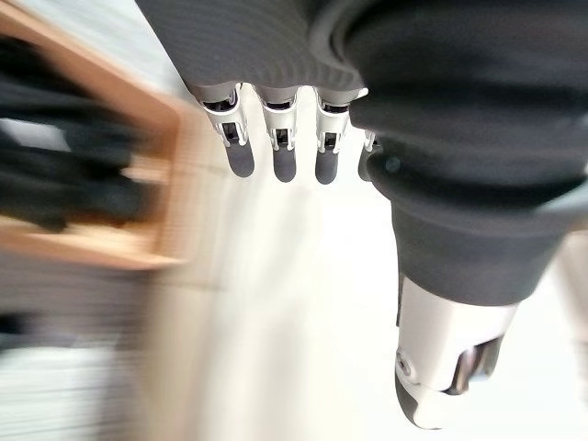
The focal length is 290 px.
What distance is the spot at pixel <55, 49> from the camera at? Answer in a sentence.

The image puts the spot at pixel <55, 49> at a depth of 394 mm.

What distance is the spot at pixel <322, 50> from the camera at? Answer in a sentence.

The image puts the spot at pixel <322, 50> at a depth of 66 mm.

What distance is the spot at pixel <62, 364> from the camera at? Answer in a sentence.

The image puts the spot at pixel <62, 364> at a depth of 504 mm.

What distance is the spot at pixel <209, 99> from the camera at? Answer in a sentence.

The image puts the spot at pixel <209, 99> at a depth of 116 mm.

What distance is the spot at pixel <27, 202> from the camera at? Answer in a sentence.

The image puts the spot at pixel <27, 202> at a depth of 332 mm.

